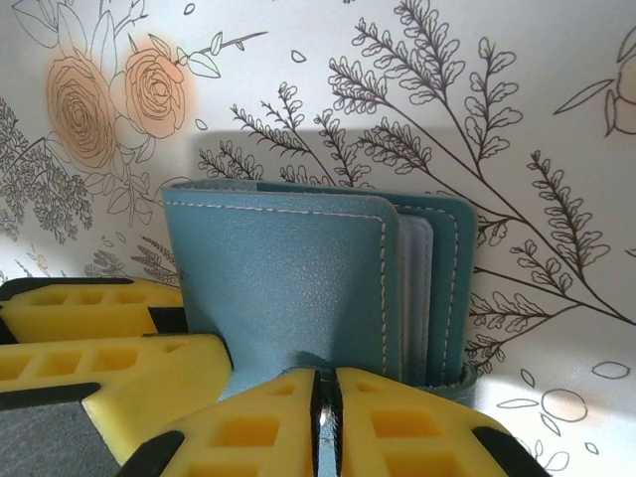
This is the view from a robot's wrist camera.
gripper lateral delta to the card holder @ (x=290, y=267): Left 8 millimetres
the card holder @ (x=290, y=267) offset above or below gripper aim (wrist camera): Up 27 millimetres
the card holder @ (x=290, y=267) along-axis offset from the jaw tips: 10 millimetres
